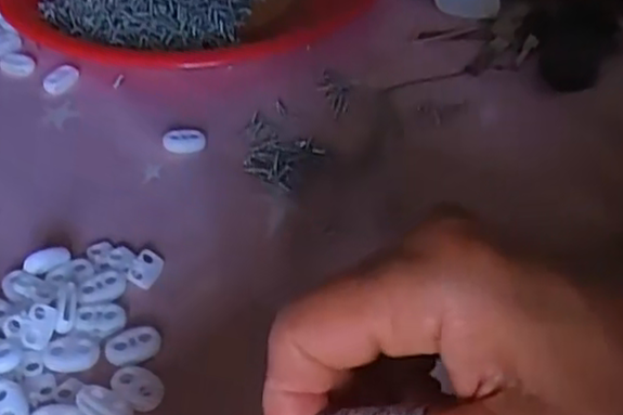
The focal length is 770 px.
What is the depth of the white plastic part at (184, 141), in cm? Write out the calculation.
Endpoints: (162, 141), (206, 141)
Actual span: about 2.3 cm
Span in pixels = 206 - 162 = 44 px
Distance from the camera = focal length * actual span / span in pixels = 770 * 2.3 / 44 = 40.2 cm
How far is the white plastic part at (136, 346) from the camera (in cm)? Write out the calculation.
Endpoints: (104, 352), (161, 340)
Actual span: about 2.3 cm
Span in pixels = sqrt((161 - 104)^2 + (352 - 340)^2) = 58 px
Distance from the camera = focal length * actual span / span in pixels = 770 * 2.3 / 58 = 30.5 cm
